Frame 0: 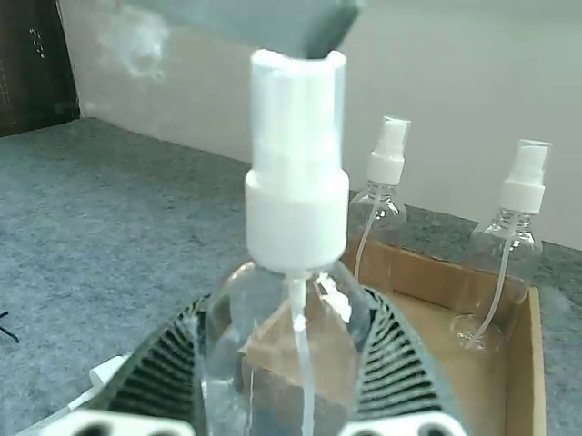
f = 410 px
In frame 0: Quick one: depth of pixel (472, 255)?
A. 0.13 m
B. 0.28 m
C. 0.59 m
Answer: B.
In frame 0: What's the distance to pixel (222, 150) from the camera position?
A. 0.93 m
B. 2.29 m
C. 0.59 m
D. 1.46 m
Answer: C.
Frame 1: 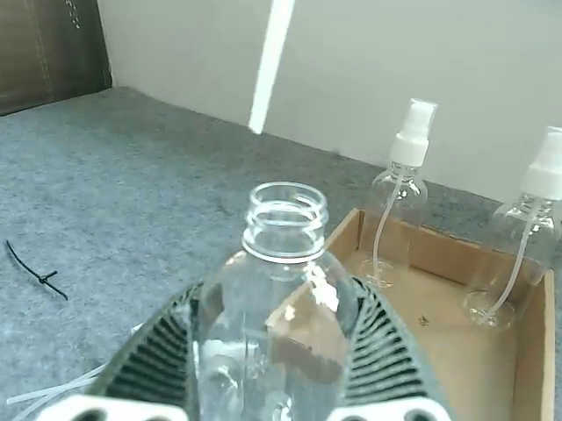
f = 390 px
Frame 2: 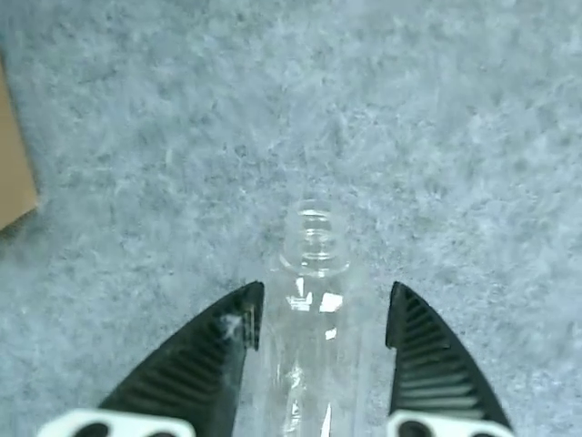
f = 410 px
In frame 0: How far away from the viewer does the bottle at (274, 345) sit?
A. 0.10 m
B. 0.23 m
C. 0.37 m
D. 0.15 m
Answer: A.
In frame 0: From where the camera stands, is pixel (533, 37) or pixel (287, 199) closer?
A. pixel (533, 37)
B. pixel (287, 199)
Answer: B.
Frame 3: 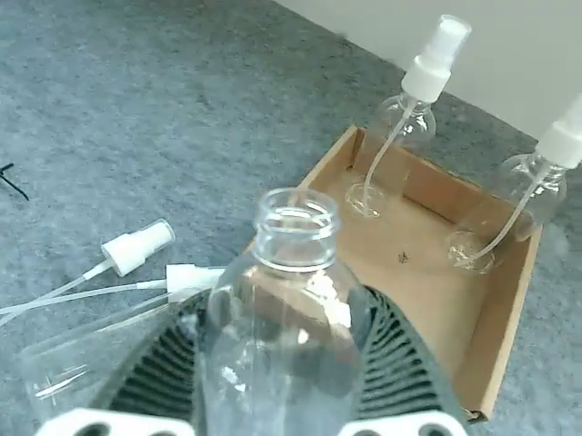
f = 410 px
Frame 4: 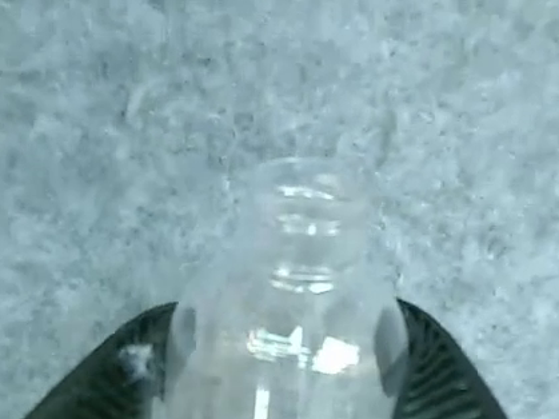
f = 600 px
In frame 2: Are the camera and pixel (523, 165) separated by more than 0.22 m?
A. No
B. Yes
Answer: A.
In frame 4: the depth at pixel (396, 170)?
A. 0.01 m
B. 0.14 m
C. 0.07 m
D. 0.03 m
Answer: B.
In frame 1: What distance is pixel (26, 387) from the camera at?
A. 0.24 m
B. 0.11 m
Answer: A.
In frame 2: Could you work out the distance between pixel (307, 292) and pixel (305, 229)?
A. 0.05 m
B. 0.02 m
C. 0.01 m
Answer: B.
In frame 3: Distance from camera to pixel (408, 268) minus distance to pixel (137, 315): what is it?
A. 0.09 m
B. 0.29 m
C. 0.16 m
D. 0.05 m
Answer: D.
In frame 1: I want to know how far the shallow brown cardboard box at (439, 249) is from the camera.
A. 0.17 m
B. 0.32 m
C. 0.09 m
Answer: B.
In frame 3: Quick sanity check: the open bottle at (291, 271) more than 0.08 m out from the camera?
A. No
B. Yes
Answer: B.
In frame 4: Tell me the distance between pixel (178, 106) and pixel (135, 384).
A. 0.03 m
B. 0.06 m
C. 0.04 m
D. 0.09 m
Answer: B.
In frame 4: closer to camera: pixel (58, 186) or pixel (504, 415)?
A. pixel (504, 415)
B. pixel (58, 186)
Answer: A.
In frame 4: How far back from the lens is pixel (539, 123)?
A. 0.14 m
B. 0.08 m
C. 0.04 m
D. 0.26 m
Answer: A.
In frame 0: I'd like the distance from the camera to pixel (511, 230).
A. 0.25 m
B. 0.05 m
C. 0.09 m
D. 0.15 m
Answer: A.
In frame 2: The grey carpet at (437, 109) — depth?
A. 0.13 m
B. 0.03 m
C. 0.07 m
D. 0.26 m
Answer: A.
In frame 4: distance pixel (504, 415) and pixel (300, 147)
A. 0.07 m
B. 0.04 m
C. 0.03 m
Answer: A.
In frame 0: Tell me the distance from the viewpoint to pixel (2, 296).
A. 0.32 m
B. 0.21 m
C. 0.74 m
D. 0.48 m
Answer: A.
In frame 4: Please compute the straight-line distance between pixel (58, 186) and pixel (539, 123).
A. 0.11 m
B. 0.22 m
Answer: A.
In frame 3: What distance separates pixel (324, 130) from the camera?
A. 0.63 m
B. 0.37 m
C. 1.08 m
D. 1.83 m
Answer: B.
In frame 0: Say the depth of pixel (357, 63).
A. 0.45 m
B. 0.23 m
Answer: A.
